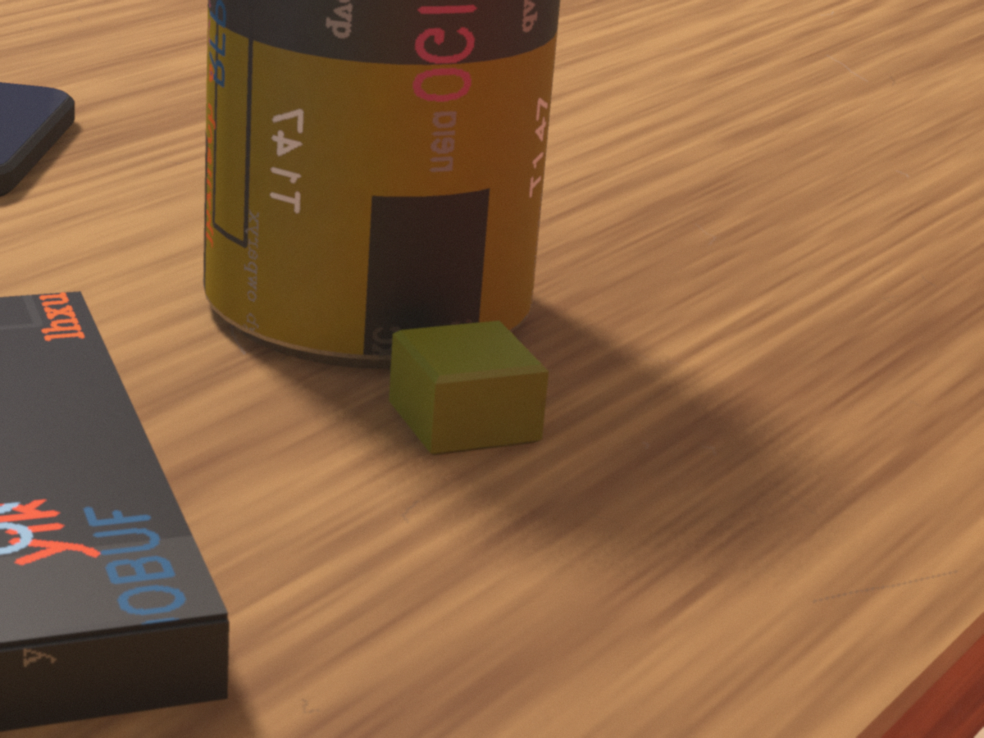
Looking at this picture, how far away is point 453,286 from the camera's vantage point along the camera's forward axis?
1.366 ft

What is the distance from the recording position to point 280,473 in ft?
1.241

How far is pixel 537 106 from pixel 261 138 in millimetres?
58

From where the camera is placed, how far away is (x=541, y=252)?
1.612ft

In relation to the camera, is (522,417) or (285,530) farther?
(522,417)

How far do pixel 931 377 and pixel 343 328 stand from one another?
13.1 cm

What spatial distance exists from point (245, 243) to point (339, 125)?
0.037m

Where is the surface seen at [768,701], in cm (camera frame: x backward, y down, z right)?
(-32.2, 5.4, 4.5)

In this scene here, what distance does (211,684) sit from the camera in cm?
30.8

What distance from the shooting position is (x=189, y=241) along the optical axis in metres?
0.480

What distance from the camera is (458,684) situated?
319mm

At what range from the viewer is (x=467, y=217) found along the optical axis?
0.411m

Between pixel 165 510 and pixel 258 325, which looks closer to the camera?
pixel 165 510

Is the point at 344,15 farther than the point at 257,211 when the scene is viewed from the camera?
No

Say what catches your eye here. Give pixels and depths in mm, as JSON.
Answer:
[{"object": "block", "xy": [467, 387], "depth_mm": 385}]

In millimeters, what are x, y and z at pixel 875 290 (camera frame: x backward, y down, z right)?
(-485, -19, 93)

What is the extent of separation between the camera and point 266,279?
0.416 meters

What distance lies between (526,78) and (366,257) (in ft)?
0.161
